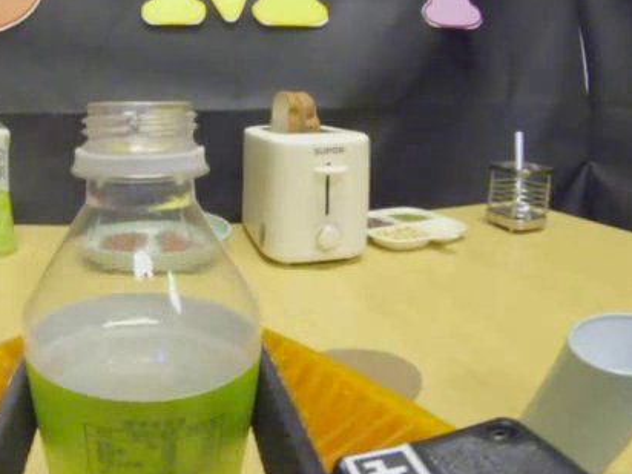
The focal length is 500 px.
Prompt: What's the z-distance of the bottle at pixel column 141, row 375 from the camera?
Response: 104 millimetres

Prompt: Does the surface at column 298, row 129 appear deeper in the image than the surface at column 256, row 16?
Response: no

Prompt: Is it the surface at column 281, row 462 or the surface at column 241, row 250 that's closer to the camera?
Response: the surface at column 281, row 462

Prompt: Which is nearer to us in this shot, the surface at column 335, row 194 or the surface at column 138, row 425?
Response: the surface at column 138, row 425

